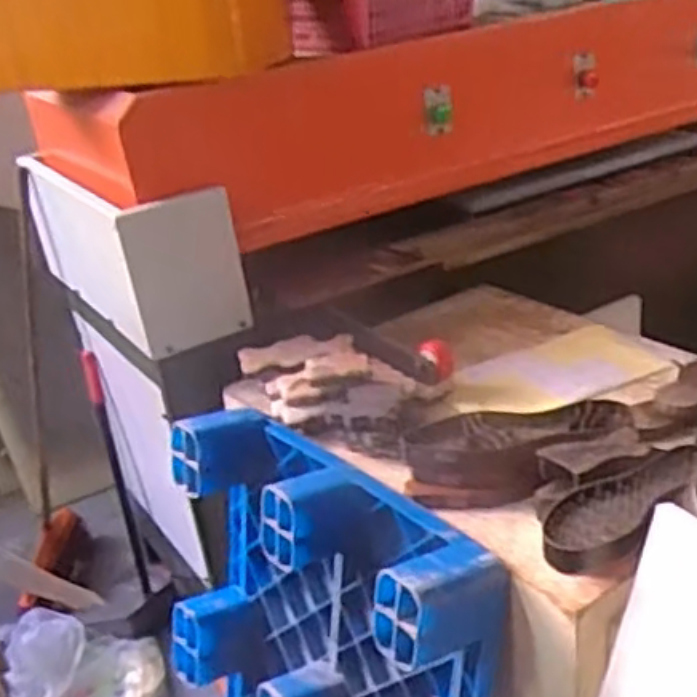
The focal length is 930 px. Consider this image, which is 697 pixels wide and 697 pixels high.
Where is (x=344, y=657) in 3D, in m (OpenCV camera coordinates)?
(-0.006, 0.463, 1.363)

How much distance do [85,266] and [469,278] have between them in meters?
0.773

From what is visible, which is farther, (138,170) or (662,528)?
(138,170)

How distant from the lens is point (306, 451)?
1402 millimetres

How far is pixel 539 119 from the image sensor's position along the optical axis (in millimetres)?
1956

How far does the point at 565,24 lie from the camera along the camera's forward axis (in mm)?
1937

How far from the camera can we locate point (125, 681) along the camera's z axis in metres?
1.974

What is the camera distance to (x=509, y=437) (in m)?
1.230

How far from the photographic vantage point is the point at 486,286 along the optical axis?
1.887 meters

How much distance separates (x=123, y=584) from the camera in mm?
2291

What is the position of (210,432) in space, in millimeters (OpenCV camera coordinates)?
(-212, 131, 1450)

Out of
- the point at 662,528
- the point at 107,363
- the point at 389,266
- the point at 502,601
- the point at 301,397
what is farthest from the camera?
the point at 107,363

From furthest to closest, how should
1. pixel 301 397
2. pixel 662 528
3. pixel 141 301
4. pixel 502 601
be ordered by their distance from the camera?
pixel 141 301 > pixel 301 397 > pixel 502 601 > pixel 662 528

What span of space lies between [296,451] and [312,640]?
315 mm

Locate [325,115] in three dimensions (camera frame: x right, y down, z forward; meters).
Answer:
(-0.039, -0.417, 1.732)

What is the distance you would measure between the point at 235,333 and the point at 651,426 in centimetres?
78.0

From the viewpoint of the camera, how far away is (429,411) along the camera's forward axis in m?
1.441

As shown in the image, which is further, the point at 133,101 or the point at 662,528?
the point at 133,101

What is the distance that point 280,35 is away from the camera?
5.974 feet

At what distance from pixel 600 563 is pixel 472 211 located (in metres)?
1.070

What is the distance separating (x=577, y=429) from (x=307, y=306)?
709 millimetres

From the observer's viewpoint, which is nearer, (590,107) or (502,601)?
(502,601)

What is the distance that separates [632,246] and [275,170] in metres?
0.920
